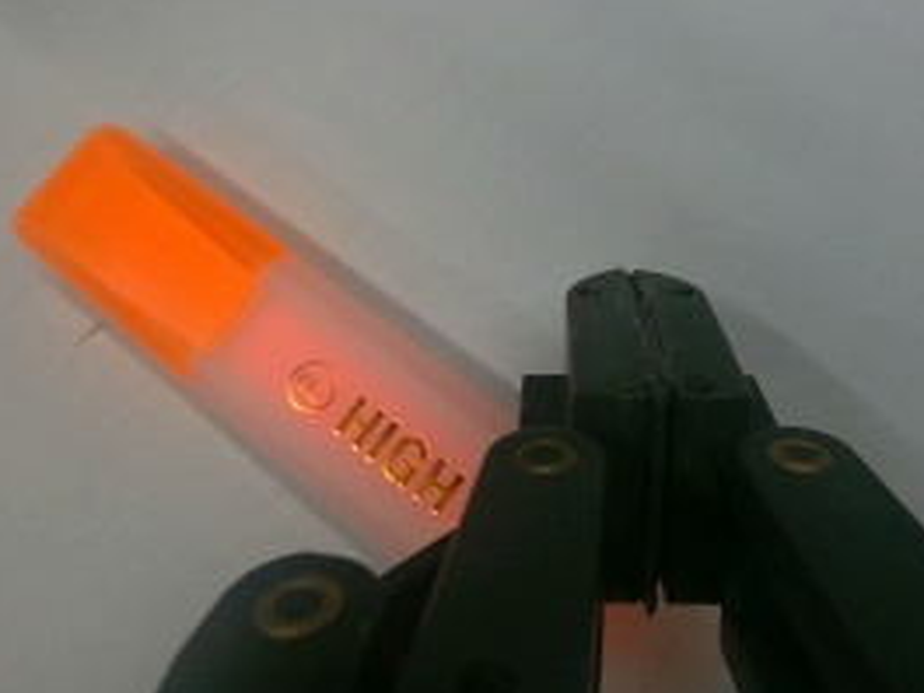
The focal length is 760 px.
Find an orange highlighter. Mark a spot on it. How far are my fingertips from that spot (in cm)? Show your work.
Where the fingertips would meet: at (622, 333), depth ≈ 11.2 cm
Orange highlighter: at (260, 341), depth ≈ 11.9 cm
Forward = object depth − fingertip depth = 11.9 − 11.2 = 0.7 cm
Right of the fingertips ≈ -5.6 cm
Down from the fingertips ≈ 0.2 cm
Total distance = √(forward² + right² + down²) = √(0.7² + (-5.6)² + 0.2²) = 5.6 cm
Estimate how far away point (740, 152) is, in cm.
12.0
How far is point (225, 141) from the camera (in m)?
0.129
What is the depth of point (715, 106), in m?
0.122
